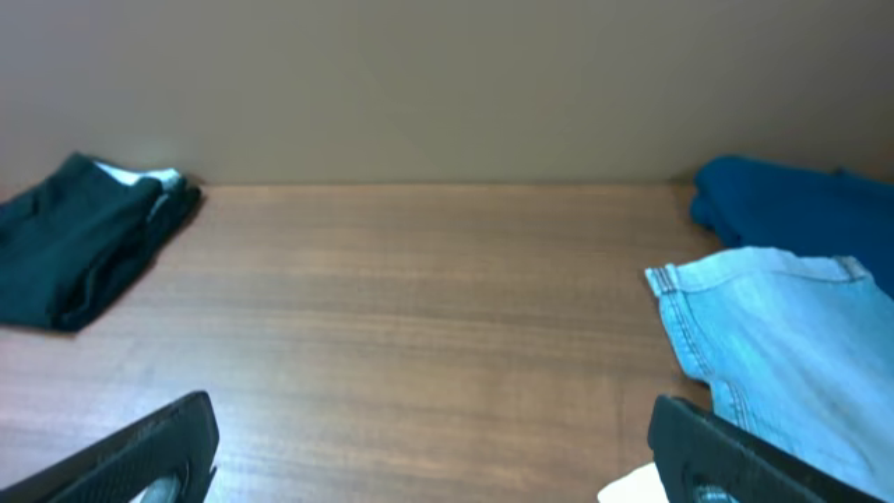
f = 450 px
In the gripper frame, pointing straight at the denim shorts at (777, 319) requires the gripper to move down.
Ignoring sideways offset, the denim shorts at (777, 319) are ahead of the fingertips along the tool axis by 260 mm.
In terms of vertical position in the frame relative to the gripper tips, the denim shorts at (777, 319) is further up.
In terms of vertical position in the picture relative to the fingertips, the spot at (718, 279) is further up.
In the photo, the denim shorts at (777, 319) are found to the right of the gripper.
